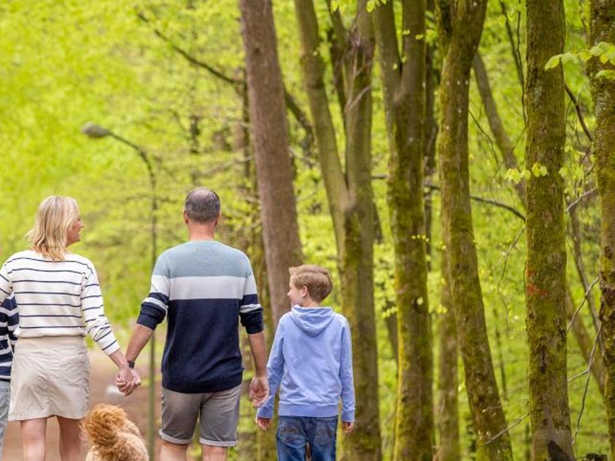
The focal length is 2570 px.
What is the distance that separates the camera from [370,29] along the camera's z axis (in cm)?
3453

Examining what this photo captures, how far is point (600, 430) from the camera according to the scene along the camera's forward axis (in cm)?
4458

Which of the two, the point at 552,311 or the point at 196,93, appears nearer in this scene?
the point at 552,311

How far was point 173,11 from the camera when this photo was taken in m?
46.7

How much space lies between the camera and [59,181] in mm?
57912

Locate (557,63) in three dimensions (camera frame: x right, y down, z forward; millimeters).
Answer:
(1540, -1027, 15982)

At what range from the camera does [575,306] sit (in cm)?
4117

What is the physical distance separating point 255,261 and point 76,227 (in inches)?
1221

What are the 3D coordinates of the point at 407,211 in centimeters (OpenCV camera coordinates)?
(115, -22, 2982)

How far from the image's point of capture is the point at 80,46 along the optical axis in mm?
43691

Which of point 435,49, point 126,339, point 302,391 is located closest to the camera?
point 302,391

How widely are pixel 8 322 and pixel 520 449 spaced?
111 feet

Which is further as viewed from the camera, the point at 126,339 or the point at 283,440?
the point at 126,339

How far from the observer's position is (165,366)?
17.9m

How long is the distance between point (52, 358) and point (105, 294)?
4505cm

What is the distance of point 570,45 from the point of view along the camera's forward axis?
26173 mm

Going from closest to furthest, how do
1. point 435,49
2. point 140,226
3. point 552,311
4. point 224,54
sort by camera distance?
point 552,311 < point 435,49 < point 224,54 < point 140,226

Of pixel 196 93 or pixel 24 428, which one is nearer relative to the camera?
pixel 24 428

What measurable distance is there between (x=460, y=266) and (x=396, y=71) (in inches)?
222

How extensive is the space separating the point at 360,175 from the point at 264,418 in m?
15.8

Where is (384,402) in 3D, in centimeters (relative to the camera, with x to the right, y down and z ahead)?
(161, 361, 5399)

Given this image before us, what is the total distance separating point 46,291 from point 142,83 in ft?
114

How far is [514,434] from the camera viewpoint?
5174cm
